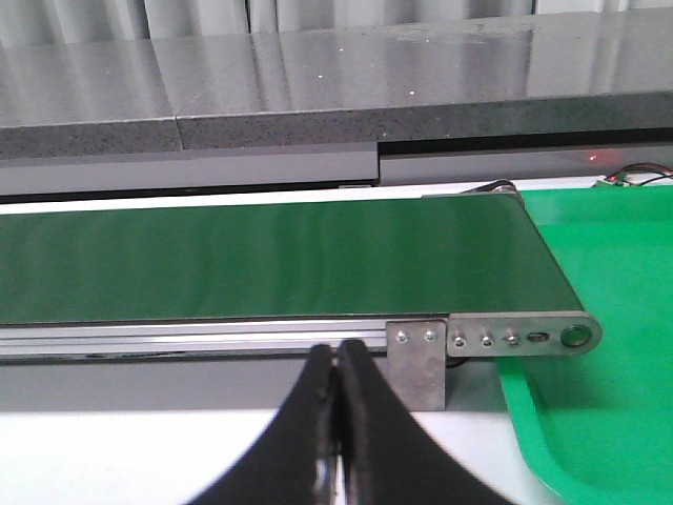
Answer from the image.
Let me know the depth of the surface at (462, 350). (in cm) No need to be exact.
29
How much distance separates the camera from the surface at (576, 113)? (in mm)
544
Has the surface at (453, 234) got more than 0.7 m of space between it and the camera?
Nope
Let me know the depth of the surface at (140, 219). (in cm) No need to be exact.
42
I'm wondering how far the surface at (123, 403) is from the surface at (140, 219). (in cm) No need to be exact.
15
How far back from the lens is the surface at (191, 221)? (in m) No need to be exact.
0.41
